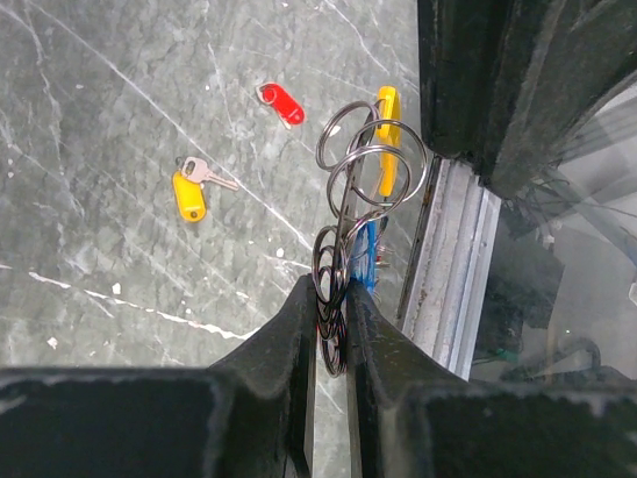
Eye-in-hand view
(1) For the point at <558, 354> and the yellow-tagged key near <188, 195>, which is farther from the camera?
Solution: The point at <558, 354>.
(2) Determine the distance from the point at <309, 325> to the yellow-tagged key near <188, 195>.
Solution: About 32.8cm.
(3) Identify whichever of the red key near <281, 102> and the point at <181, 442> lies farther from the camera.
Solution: The red key near <281, 102>.
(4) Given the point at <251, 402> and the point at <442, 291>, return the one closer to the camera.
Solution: The point at <251, 402>.
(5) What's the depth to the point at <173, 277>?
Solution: About 39.7cm.
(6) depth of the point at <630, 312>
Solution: About 59.7cm.
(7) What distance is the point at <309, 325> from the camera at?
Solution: About 10.7cm.
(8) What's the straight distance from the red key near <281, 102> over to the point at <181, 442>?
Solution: About 45.1cm.
